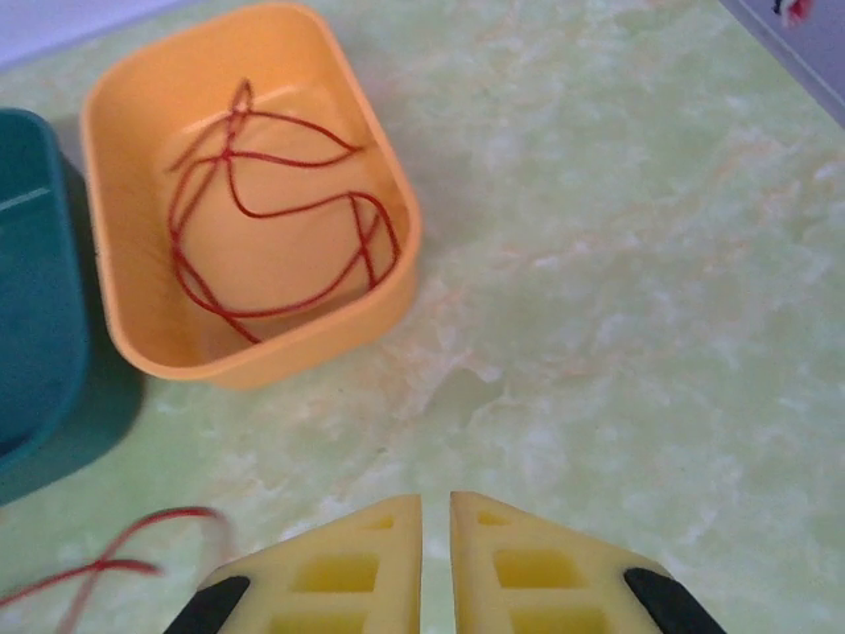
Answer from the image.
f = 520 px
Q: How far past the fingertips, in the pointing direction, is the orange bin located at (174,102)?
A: about 32.2cm
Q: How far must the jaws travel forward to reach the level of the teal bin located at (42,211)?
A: about 29.7cm
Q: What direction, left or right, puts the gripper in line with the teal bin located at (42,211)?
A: left
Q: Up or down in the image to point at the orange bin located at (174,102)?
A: up
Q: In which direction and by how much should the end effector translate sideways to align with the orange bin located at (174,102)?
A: 18.0cm to the left
